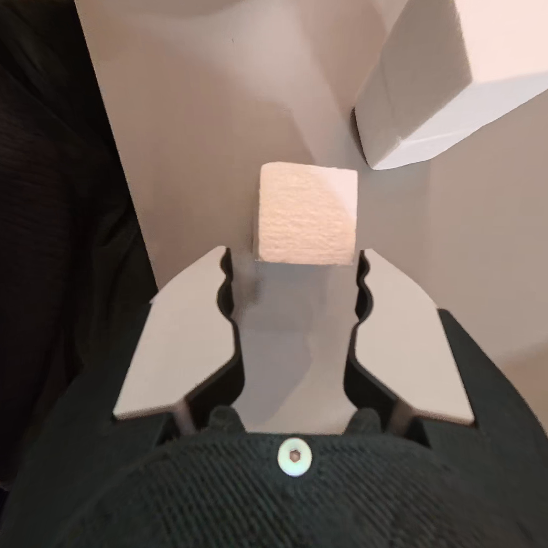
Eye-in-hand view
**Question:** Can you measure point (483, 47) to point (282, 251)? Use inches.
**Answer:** 4.2 in

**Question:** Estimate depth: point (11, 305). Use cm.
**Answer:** 18.9 cm

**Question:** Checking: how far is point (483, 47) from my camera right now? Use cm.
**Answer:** 8.6 cm

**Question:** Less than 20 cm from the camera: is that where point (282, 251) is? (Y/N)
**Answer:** Y

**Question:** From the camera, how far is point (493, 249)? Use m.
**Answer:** 0.193 m

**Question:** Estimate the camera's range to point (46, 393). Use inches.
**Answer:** 8.8 in

